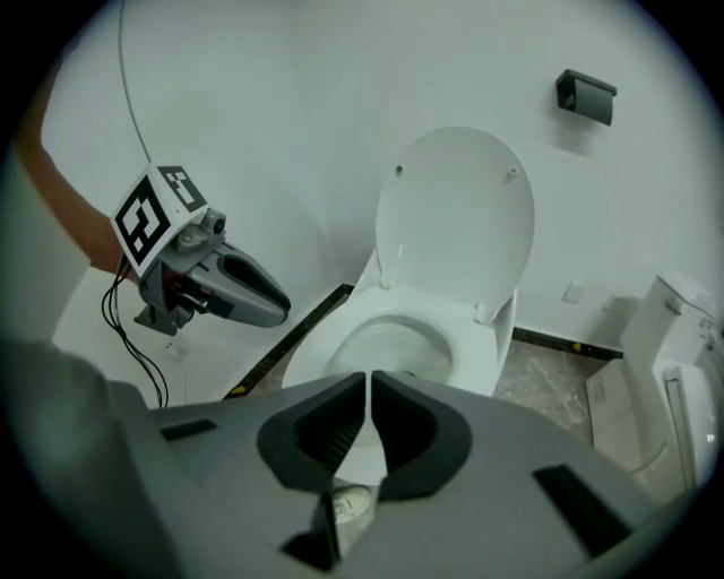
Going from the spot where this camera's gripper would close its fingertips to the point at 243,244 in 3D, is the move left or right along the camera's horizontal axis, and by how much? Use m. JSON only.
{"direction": "left", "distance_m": 0.471}

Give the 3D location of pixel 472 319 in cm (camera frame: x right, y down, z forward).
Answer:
(24.4, 7.2, 35.0)

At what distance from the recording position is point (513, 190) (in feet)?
0.791

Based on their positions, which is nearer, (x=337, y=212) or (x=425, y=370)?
(x=425, y=370)

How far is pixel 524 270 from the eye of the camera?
0.269 m

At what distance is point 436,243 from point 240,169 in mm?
718

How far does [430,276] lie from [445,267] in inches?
1.85

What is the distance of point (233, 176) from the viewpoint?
17.98 inches

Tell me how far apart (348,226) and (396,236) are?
506mm

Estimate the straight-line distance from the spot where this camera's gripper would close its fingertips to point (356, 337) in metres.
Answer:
0.361

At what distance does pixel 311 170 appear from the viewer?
748mm

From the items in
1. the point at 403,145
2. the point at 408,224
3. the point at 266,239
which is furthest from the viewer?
the point at 266,239

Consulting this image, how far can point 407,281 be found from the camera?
1.565 ft

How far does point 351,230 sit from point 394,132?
1.662ft

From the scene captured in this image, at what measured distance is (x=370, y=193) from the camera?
723 mm

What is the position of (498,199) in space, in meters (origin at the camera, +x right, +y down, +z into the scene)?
(0.267, -0.178, 0.269)

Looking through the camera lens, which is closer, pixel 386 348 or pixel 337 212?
pixel 386 348

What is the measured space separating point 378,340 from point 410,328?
0.342ft

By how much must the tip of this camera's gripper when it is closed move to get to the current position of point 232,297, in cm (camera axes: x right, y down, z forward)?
(-10.2, -4.5, 1.2)

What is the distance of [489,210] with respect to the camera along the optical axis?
0.290 meters

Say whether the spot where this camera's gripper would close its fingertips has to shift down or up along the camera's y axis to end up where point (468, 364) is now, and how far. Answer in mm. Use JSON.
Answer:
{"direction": "down", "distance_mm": 90}

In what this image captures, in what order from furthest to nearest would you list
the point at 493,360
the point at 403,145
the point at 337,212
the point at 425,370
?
the point at 337,212 > the point at 403,145 > the point at 425,370 > the point at 493,360

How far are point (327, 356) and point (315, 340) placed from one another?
5.2cm

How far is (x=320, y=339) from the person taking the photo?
36.3 centimetres

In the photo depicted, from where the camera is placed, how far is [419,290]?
45.8 cm

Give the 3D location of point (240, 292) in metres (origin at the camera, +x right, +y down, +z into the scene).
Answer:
(-0.108, 0.004, 0.127)
